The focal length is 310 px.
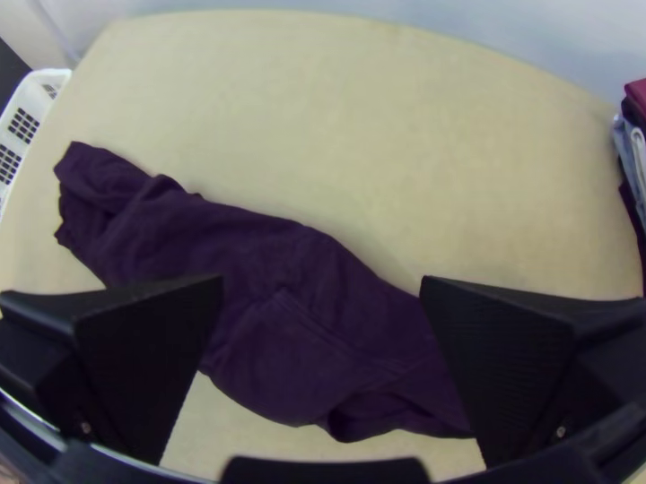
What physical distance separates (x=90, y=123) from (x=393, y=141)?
0.442 meters

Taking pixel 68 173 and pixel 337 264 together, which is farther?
pixel 68 173

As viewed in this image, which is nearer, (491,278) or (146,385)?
(146,385)

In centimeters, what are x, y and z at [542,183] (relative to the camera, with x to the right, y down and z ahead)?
(21.8, -5.2, 24.6)

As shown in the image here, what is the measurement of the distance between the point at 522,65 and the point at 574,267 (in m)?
0.251

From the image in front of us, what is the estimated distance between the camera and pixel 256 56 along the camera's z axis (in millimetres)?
323

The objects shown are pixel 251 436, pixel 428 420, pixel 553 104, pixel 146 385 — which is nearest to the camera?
pixel 146 385

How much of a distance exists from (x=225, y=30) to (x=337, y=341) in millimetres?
418

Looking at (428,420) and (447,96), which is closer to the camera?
(428,420)

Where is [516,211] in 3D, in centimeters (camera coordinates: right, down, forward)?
(17.9, -2.3, 24.5)

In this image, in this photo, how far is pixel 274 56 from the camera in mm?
319

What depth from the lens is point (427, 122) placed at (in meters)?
0.275

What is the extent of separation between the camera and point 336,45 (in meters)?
0.312

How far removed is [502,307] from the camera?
62mm

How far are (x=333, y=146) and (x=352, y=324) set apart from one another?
0.539 feet

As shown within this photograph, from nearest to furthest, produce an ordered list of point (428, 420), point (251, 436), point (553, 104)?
point (428, 420) < point (251, 436) < point (553, 104)

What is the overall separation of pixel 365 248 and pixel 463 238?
0.086m

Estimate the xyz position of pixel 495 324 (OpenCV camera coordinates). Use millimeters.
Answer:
(41, 21, 65)

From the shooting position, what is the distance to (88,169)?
0.915ft

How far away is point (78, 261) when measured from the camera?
29.5 centimetres

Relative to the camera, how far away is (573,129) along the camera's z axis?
25.1 centimetres

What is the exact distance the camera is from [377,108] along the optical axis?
0.285 metres

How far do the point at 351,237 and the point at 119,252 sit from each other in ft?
0.669
